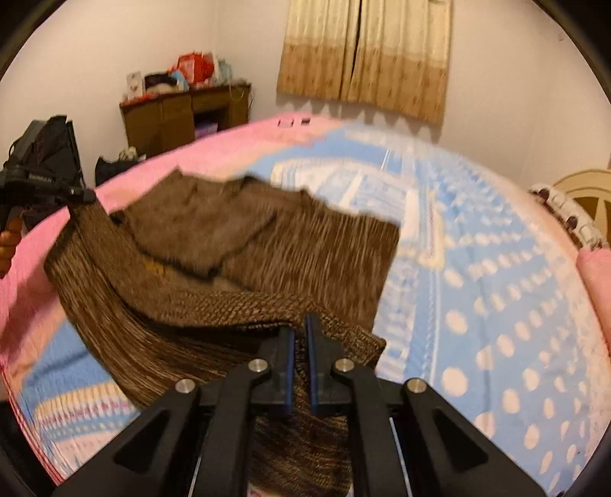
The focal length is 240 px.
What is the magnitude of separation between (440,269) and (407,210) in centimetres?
14.9

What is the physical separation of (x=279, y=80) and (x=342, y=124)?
1.317m

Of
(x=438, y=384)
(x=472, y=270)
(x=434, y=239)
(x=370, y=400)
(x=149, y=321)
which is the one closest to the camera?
(x=370, y=400)

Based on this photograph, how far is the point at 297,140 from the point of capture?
665 mm

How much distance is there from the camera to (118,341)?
0.126m

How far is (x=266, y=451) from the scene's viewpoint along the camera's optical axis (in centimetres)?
9.3

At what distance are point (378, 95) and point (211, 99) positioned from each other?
1414 millimetres

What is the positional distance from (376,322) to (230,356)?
0.465 feet

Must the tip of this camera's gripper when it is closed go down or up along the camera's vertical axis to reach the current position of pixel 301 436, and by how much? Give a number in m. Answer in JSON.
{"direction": "down", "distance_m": 0.054}

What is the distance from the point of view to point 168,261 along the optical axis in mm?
232

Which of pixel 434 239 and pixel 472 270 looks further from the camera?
pixel 434 239

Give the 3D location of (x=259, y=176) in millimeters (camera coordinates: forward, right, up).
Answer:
(418, -73, 161)

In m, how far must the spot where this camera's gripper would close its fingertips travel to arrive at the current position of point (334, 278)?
0.112

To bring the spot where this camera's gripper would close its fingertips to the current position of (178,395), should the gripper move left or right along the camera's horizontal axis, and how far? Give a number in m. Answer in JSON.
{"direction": "left", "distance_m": 0.036}

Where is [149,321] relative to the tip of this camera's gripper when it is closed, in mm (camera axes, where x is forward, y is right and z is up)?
(4, -103, -5)

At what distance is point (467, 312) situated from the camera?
0.719ft

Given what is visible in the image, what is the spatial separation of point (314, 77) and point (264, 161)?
182.4 centimetres

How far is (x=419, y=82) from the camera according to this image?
51.75 inches

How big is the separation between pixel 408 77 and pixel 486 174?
1.241 metres

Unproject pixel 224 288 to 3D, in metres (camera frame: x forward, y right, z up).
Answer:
(0.221, -0.072, -0.027)

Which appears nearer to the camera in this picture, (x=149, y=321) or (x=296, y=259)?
(x=149, y=321)

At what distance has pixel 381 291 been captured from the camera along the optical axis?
0.227 m

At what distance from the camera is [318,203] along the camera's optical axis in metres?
0.338

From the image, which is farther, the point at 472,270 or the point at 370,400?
the point at 472,270

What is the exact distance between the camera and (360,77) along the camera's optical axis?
4.843 ft

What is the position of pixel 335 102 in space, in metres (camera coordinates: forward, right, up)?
(1.780, 0.346, 1.470)

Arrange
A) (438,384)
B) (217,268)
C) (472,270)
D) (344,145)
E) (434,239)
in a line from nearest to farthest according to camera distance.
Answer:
(438,384), (217,268), (472,270), (434,239), (344,145)
